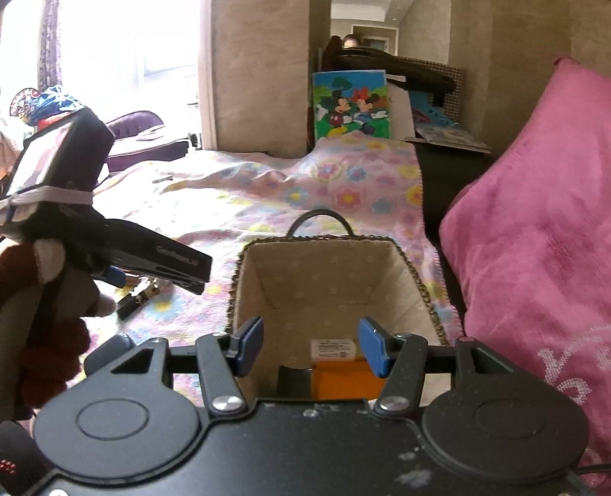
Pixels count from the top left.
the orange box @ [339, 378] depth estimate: 0.28 m.
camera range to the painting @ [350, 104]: 0.83 m.
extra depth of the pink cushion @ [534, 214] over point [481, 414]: 0.26 m.
